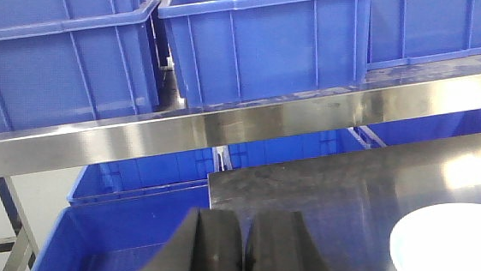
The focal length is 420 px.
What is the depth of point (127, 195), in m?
1.14
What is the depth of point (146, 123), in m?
0.64
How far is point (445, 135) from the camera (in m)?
1.46
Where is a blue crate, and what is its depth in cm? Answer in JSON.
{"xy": [239, 48], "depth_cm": 67.6}
